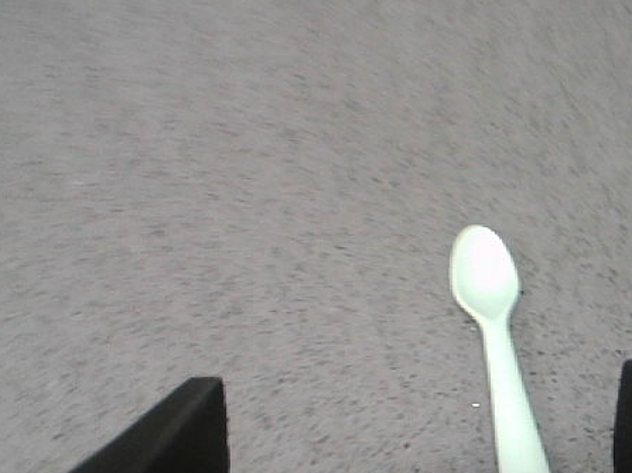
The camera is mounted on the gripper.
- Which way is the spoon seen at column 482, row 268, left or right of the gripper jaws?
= right
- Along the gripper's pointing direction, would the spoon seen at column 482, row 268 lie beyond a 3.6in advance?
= yes
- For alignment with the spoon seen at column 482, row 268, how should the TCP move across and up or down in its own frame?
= right 1.5in / down 2.9in
